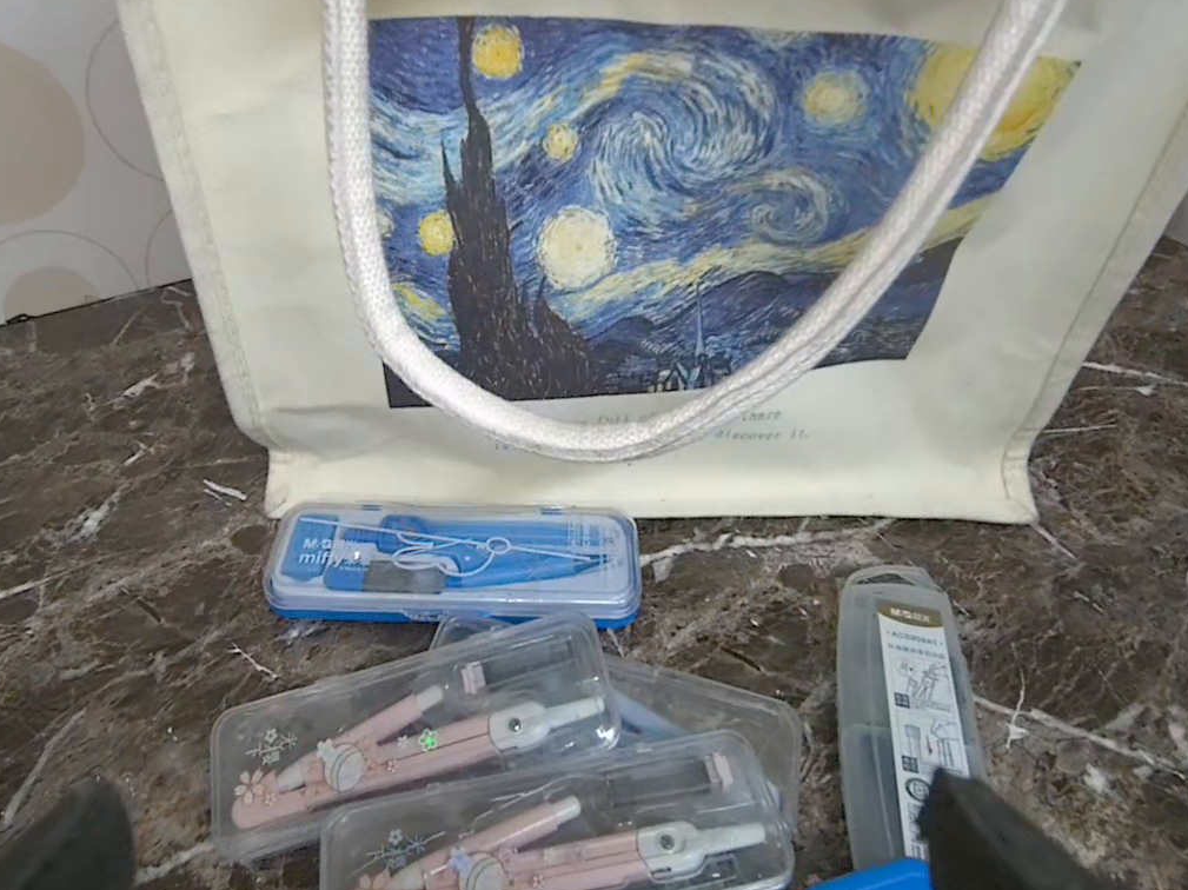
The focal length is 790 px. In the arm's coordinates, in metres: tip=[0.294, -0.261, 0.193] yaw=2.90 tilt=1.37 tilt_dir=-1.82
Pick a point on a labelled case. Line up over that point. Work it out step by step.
Labelled case: at (482, 705)
Spot straight below the gripper: below the picture
Offset right in the picture ~ -0.012 m
Offset up in the picture ~ 0.103 m
Picture right, in the arm's axes = (cos(yaw), sin(yaw)) = (cos(2.90), sin(2.90)) = (-0.971, 0.239)
Picture up, in the arm's axes = (-sin(yaw), cos(yaw)) = (-0.239, -0.971)
Move = offset right * picture right + offset up * picture up = -0.012 * (-0.971, 0.239) + 0.103 * (-0.239, -0.971) = (-0.013, -0.103) m
New position = tip + move = (0.294, -0.261) + (-0.013, -0.103) = (0.281, -0.364) m
Distance to move = sqrt((-0.013)**2 + (-0.103)**2) = 0.104 m
Lined up already (within 0.02 m)? 0.104 >= 0.02, so no
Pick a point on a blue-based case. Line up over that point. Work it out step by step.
Blue-based case: at (387, 563)
Spot straight below the gripper: below the picture
Offset right in the picture ~ -0.054 m
Offset up in the picture ~ 0.175 m
Picture right, in the arm's axes = (cos(yaw), sin(yaw)) = (cos(2.90), sin(2.90)) = (-0.971, 0.239)
Picture up, in the arm's axes = (-sin(yaw), cos(yaw)) = (-0.239, -0.971)
Move = offset right * picture right + offset up * picture up = -0.054 * (-0.971, 0.239) + 0.175 * (-0.239, -0.971) = (0.011, -0.183) m
New position = tip + move = (0.294, -0.261) + (0.011, -0.183) = (0.305, -0.444) m
Distance to move = sqrt(0.011**2 + (-0.183)**2) = 0.183 m
Lined up already (within 0.02 m)? 0.183 >= 0.02, so no
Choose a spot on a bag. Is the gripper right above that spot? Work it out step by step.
Bag: at (694, 72)
Spot straight below the gripper: below the picture
Offset right in the picture ~ 0.057 m
Offset up in the picture ~ 0.218 m
Picture right, in the arm's axes = (cos(yaw), sin(yaw)) = (cos(2.90), sin(2.90)) = (-0.971, 0.239)
Picture up, in the arm's axes = (-sin(yaw), cos(yaw)) = (-0.239, -0.971)
Move = offset right * picture right + offset up * picture up = 0.057 * (-0.971, 0.239) + 0.218 * (-0.239, -0.971) = (-0.107, -0.198) m
New position = tip + move = (0.294, -0.261) + (-0.107, -0.198) = (0.187, -0.459) m
Distance to move = sqrt((-0.107)**2 + (-0.198)**2) = 0.225 m
Lined up (within 0.02 m)? 0.225 >= 0.02, so no
